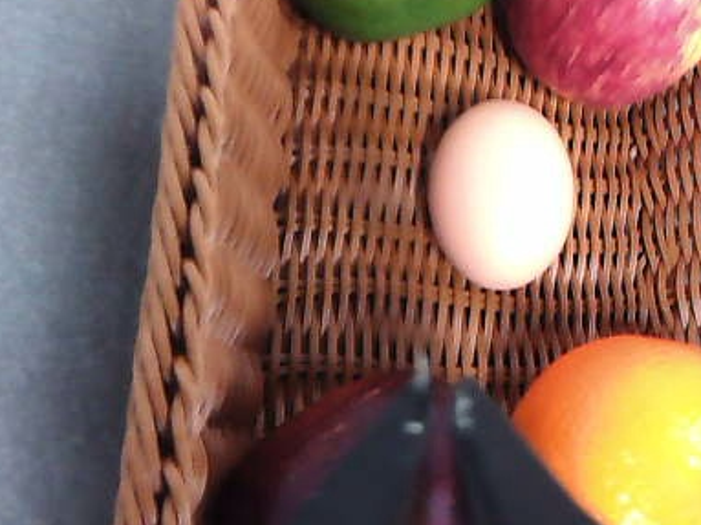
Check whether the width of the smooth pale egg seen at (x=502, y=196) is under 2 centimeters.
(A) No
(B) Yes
A
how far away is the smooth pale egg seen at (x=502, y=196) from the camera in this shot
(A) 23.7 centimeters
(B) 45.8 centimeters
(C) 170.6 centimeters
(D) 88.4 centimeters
A
